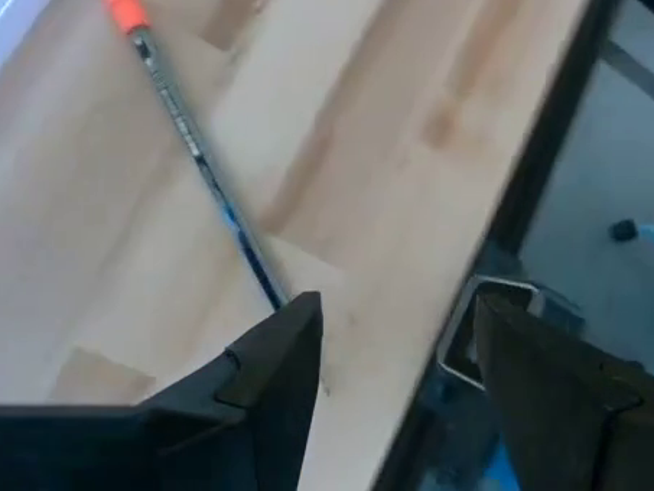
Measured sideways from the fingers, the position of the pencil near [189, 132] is 79 mm left.
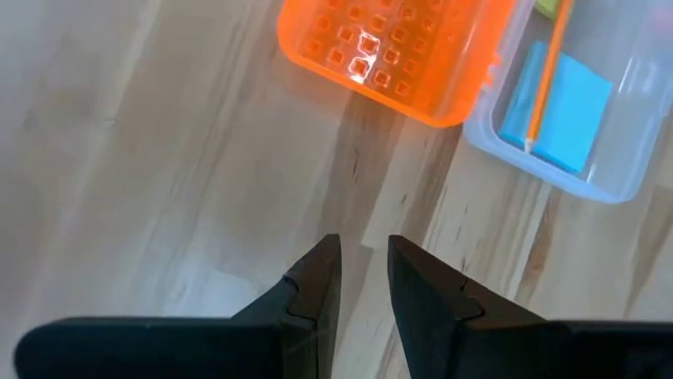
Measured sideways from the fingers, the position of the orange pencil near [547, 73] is 141 mm right.
